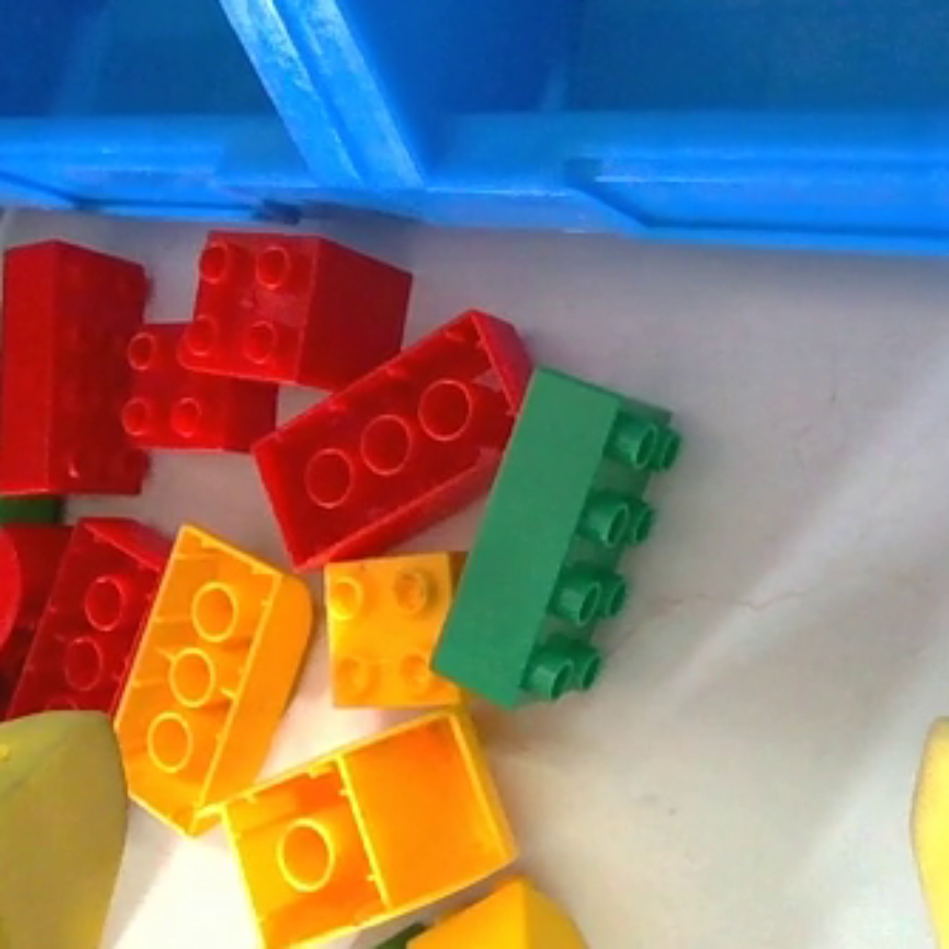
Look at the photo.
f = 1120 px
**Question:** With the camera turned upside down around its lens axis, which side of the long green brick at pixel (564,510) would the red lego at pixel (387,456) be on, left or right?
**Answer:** right

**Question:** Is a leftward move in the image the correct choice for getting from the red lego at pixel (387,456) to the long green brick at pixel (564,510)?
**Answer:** no

